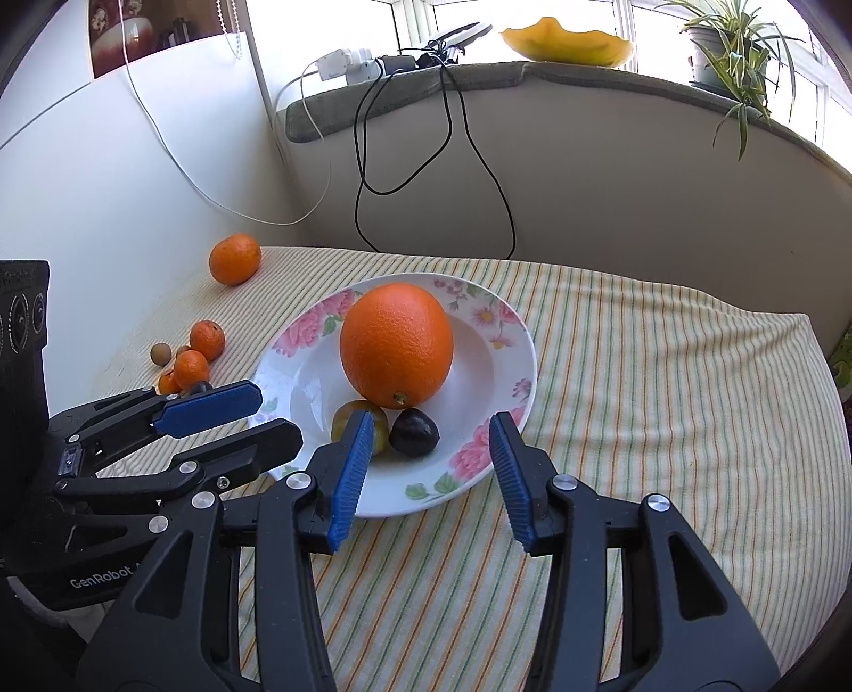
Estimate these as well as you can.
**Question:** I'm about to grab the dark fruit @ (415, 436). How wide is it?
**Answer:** approx. 2.4 cm

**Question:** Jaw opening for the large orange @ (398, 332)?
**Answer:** approx. 6.0 cm

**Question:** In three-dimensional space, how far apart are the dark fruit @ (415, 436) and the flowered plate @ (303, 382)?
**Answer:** approx. 9.3 cm

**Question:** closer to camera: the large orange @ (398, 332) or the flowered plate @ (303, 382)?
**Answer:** the large orange

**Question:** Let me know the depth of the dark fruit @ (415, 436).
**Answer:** approx. 15.9 cm

